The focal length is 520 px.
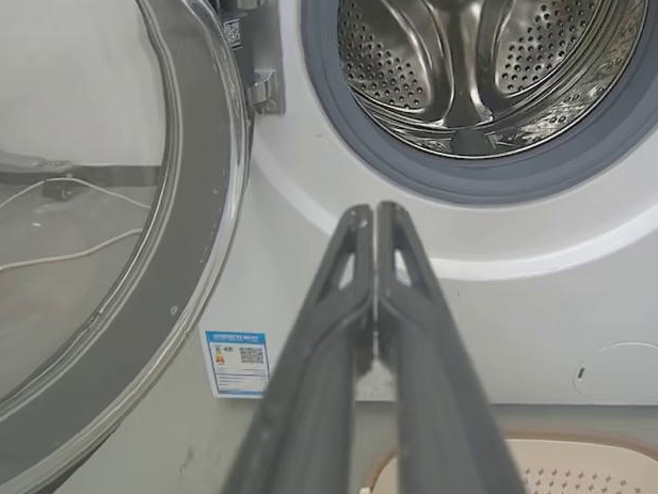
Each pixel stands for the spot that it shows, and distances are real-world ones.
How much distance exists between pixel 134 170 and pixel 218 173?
54mm

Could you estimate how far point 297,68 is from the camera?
455 millimetres

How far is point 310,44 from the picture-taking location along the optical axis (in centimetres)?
43.8

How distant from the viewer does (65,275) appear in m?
0.337

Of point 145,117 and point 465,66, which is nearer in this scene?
point 145,117

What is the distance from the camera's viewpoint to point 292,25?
0.433 metres

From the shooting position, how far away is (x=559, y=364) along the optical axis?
61.2 cm

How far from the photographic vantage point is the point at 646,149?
460 mm

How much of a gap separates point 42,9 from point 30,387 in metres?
0.214

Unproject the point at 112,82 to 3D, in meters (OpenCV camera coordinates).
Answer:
(-0.123, -0.094, 0.303)

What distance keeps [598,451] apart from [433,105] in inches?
21.80

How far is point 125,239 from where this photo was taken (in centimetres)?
35.3

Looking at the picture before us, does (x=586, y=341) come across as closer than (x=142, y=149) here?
No

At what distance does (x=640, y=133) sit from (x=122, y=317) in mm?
456

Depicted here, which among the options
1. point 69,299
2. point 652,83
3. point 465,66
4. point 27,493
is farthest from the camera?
point 465,66

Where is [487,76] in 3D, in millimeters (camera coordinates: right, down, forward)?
(255, -275, 807)

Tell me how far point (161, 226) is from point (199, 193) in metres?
0.040

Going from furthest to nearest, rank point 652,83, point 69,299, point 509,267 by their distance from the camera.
1. point 509,267
2. point 652,83
3. point 69,299

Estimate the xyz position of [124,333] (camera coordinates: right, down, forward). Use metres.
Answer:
(-0.129, 0.054, 0.356)

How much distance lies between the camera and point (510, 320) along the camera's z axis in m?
0.577

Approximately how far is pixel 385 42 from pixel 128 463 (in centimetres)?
66.3

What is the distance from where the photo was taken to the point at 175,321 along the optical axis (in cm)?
35.3

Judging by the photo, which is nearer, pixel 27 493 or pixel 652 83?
pixel 27 493
